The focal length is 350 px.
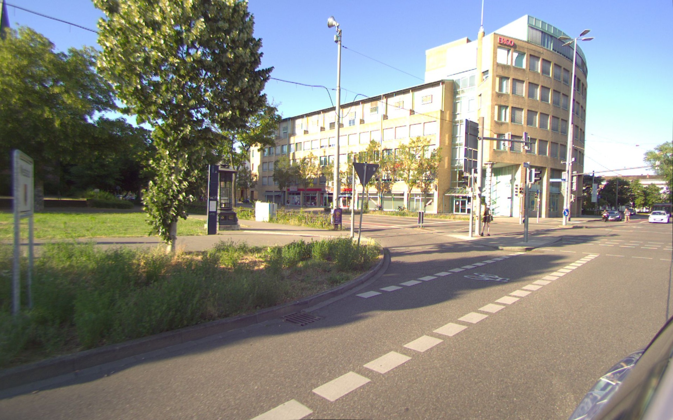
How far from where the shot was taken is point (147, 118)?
7.80 meters

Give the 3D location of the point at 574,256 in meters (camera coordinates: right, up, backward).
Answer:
(7.72, -1.54, -11.09)

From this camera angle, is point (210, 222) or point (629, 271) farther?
point (210, 222)

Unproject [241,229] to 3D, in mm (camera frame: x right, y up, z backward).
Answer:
(-4489, -1107, -17255)

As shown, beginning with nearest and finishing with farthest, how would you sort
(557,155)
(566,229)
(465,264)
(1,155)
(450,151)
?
(465,264) < (566,229) < (1,155) < (557,155) < (450,151)

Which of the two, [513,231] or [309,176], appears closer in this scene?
[513,231]

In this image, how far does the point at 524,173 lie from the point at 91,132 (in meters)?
47.9

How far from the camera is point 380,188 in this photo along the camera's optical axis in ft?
200

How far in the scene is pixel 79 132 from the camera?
2851 centimetres

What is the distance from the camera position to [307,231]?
18502mm

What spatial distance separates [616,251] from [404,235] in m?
8.85

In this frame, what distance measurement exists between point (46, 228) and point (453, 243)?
1661 cm

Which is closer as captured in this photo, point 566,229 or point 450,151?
point 566,229

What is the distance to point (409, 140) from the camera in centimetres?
5683

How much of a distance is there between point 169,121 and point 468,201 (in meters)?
52.1

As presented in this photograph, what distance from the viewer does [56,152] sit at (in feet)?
102

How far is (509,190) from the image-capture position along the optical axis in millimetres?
47967

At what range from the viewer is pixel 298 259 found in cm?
854

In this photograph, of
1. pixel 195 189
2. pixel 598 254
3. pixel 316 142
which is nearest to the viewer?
pixel 195 189

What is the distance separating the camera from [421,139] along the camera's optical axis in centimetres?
4993

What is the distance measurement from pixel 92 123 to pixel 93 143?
11.7 feet

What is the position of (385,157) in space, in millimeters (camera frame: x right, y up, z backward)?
(8679, 7573, -56511)

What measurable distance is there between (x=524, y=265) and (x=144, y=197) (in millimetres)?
9656
